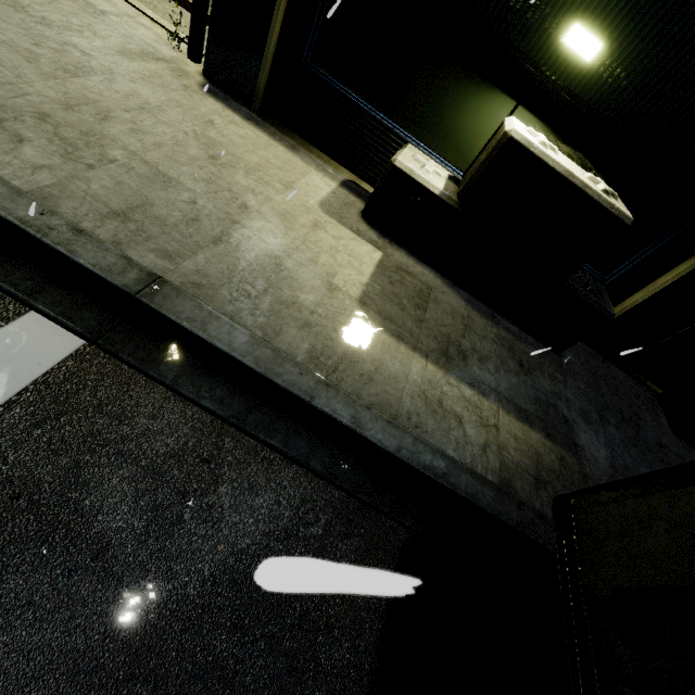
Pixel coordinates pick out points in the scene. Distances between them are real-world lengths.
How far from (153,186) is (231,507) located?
332 centimetres

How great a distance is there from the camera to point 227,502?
254 centimetres

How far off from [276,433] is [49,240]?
7.79ft

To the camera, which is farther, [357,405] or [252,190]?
[252,190]

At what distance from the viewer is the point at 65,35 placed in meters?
4.53

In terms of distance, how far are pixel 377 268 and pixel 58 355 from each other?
352 cm

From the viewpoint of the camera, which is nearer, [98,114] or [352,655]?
[352,655]

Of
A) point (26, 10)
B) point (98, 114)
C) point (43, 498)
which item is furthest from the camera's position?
point (26, 10)

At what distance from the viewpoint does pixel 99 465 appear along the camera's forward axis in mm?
2318

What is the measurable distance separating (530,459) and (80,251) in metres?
4.82

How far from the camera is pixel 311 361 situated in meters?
3.29

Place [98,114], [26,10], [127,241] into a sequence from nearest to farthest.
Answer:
1. [127,241]
2. [98,114]
3. [26,10]

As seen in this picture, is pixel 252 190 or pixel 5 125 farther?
pixel 252 190

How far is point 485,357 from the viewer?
4.68 m

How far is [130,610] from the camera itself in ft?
6.56

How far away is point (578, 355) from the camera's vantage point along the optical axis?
19.8ft

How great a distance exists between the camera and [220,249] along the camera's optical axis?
3.60 meters

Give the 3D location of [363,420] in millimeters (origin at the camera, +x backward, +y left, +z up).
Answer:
(-3141, -142, -662)

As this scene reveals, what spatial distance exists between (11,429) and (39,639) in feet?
3.96

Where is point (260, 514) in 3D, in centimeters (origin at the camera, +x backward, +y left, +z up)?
(-259, 65, -124)

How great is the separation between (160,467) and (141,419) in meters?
0.39

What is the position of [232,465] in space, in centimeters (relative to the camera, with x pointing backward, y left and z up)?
(-270, 89, -92)

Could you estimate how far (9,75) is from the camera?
143 inches
